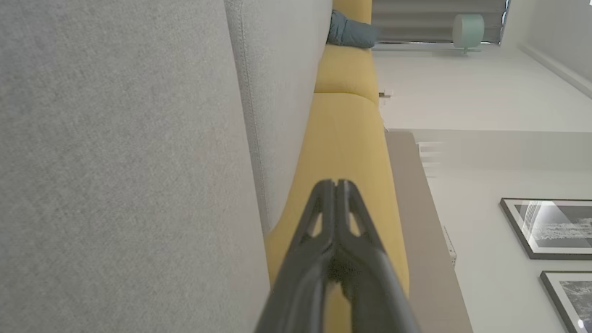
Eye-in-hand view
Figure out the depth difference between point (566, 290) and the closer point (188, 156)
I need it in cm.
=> 104.8
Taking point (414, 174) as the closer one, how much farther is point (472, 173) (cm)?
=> 44.7
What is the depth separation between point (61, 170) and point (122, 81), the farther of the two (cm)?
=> 3.8
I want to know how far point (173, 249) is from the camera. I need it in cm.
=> 26.2
